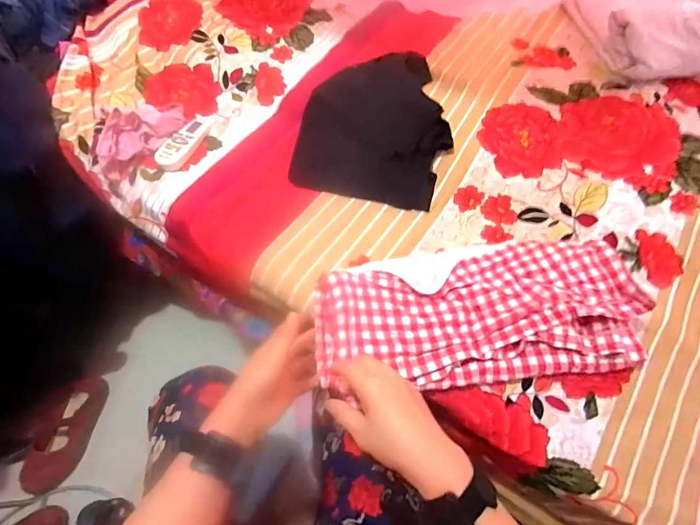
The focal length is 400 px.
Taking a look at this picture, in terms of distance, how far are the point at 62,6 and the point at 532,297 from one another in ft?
3.143

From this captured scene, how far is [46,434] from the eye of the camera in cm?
86.0

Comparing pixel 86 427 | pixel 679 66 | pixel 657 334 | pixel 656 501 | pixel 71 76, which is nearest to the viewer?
pixel 656 501

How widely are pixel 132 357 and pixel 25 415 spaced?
0.222 metres

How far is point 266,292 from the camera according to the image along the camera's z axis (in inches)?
22.99

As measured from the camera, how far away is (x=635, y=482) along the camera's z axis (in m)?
0.469

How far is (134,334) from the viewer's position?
38.82 inches

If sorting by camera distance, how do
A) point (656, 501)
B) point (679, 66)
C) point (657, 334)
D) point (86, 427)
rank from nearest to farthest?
1. point (656, 501)
2. point (657, 334)
3. point (679, 66)
4. point (86, 427)

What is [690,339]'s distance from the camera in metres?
0.537

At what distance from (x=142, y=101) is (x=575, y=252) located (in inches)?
28.82

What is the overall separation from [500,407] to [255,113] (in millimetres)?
592

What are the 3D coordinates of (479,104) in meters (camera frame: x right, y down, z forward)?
(0.219, -0.269, 0.684)

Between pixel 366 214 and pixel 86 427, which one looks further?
pixel 86 427

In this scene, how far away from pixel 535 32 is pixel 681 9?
24.4 cm

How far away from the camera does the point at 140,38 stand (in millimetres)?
756

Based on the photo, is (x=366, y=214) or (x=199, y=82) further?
(x=199, y=82)

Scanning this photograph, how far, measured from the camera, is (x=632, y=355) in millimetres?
501

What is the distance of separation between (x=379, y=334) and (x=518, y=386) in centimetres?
19.0

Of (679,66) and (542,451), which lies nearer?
(542,451)

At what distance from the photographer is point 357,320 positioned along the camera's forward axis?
0.497 metres

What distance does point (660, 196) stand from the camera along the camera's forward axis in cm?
62.0

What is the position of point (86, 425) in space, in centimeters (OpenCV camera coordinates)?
(-59.6, 36.9, 91.6)

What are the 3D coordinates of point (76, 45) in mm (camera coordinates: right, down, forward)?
(-493, -392, 730)
